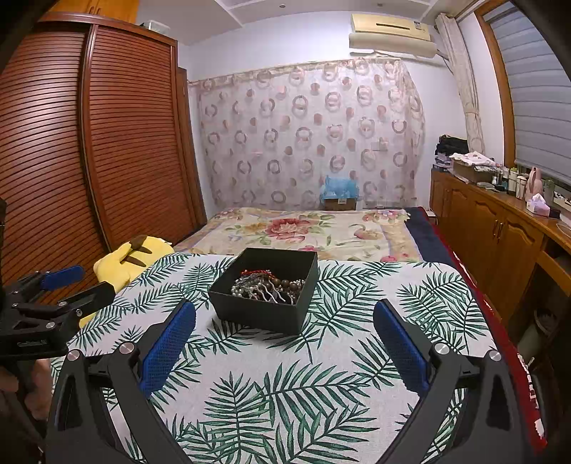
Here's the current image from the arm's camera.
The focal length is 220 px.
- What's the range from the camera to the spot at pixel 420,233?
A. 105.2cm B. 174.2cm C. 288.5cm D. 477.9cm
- A
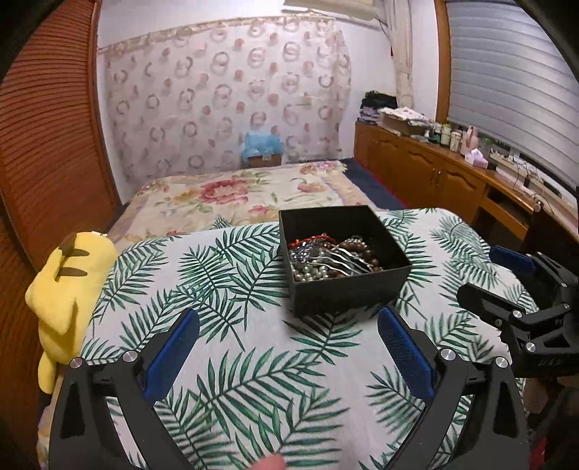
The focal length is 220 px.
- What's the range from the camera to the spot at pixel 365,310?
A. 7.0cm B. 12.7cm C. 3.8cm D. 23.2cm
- D
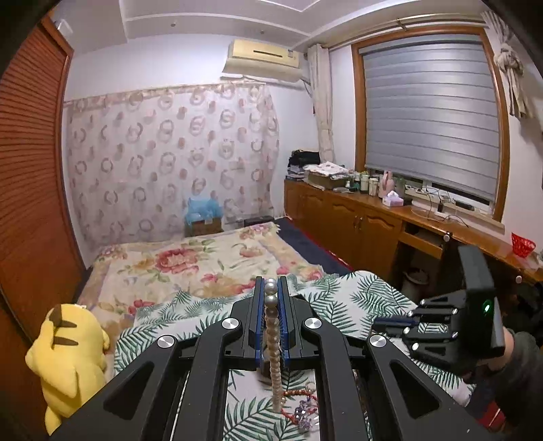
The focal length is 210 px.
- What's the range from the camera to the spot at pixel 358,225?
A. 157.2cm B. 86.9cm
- A
